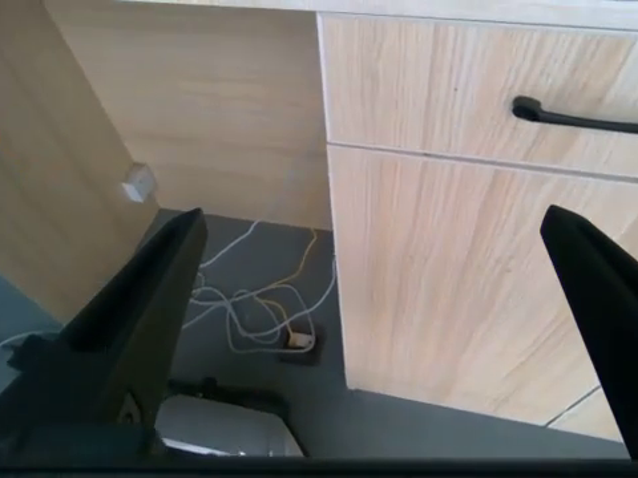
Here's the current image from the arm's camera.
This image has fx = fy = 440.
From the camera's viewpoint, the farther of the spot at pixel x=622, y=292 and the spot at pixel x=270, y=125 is the spot at pixel x=270, y=125.
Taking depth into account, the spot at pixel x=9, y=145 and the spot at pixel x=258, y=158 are 22 in apart.
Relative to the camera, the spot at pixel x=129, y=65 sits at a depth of 41 in.
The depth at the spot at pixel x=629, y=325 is 3 in.
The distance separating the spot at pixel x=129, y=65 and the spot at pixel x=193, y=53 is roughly 7 in.
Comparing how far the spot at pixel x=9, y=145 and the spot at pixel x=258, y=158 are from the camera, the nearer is the spot at pixel x=9, y=145.
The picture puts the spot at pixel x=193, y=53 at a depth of 39 in.
